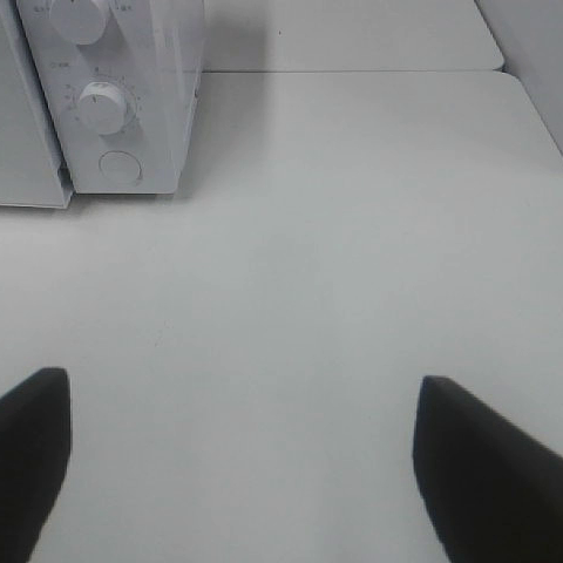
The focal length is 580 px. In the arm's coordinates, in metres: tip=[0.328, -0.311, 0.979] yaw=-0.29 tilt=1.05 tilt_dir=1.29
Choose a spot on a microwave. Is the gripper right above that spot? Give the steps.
Microwave: at (126, 82)
Spot straight below the gripper: below the image
Offset right in the image ≈ -0.093 m
Offset up in the image ≈ 0.341 m
Image right, in the arm's axes = (cos(yaw), sin(yaw)) = (cos(-0.29), sin(-0.29)) = (0.958, -0.286)
Image up, in the arm's axes = (-sin(yaw), cos(yaw)) = (0.286, 0.958)
Move = offset right × image right + offset up × image up = -0.093 × (0.958, -0.286) + 0.341 × (0.286, 0.958) = (0.008, 0.353) m
New position = tip + move = (0.328, -0.311) + (0.008, 0.353) = (0.336, 0.042) m
Distance to move = √(0.008² + 0.353²) = 0.353 m
Lined up (within 0.02 m)? 0.353 ≥ 0.02, so no
